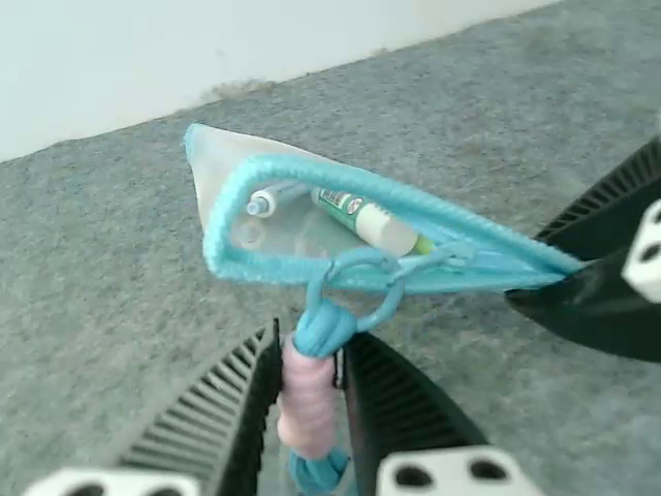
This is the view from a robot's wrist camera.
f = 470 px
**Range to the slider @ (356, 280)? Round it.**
Approx. 5 in

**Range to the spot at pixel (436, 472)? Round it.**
Approx. 3 in

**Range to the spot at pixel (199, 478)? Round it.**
Approx. 3 in

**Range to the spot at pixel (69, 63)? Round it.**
Approx. 15 in

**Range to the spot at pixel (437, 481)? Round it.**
Approx. 3 in

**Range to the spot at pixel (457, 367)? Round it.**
Approx. 9 in

